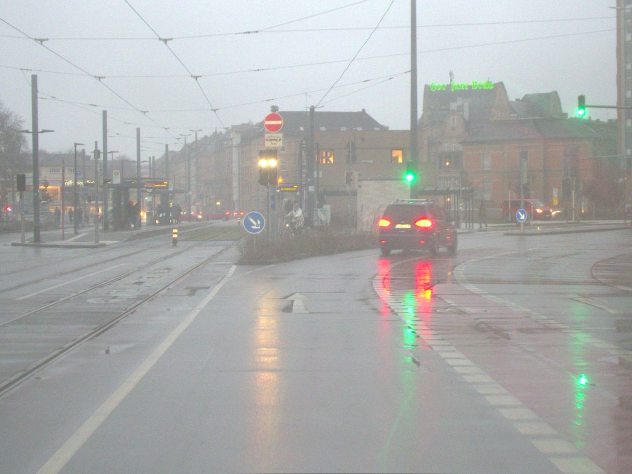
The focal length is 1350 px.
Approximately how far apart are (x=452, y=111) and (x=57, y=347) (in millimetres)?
27551

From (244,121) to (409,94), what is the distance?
5090mm

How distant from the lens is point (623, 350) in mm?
14564

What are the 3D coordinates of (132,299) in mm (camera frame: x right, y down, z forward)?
(-4992, 1684, 36822)

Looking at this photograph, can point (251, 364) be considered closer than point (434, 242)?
Yes

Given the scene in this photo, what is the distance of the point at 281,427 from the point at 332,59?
37.5 ft

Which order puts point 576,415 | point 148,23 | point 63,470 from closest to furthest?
point 63,470, point 576,415, point 148,23

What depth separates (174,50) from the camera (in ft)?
134

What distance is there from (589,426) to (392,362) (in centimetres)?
2757

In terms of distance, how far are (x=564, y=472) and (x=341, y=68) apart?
3407 cm

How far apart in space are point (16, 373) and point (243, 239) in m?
24.7

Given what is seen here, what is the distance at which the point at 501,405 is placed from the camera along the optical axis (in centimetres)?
1065

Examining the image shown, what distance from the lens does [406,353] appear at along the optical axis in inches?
1450

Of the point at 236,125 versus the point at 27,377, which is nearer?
the point at 27,377

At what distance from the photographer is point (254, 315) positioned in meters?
37.2

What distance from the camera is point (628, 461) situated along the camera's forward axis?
8260 millimetres

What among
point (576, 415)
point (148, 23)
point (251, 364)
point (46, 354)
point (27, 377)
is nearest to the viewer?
point (576, 415)

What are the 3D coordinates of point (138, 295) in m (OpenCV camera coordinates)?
(-4.83, 1.57, 36.90)

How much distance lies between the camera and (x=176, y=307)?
36872 mm

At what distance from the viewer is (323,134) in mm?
41313

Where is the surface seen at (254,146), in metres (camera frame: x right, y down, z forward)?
(-1.69, -2.46, 37.02)

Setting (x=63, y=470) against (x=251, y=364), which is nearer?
(x=63, y=470)

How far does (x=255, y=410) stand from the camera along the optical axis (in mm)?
36810
